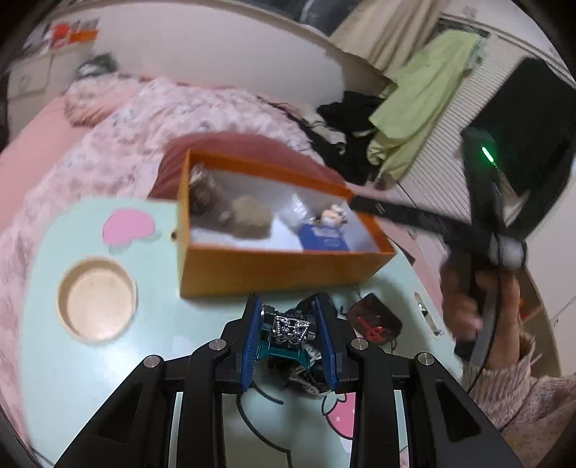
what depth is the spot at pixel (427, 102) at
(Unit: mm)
735 mm
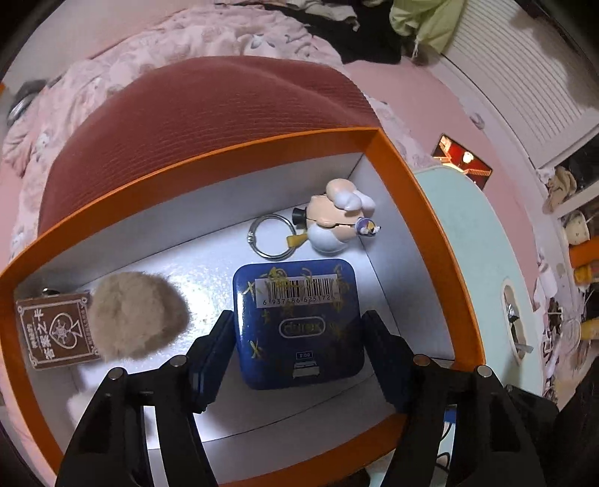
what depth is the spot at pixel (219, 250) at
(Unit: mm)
135 mm
